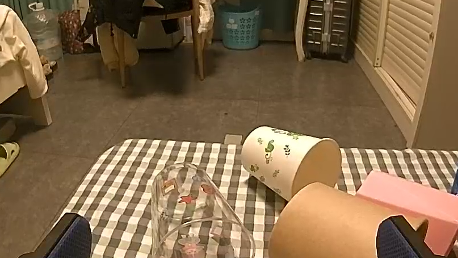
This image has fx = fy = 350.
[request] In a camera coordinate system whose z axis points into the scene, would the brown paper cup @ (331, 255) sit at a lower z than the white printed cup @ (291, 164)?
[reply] Yes
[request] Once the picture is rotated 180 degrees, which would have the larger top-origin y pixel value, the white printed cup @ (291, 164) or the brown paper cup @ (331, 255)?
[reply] The white printed cup
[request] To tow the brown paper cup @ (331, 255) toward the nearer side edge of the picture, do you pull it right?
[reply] Yes
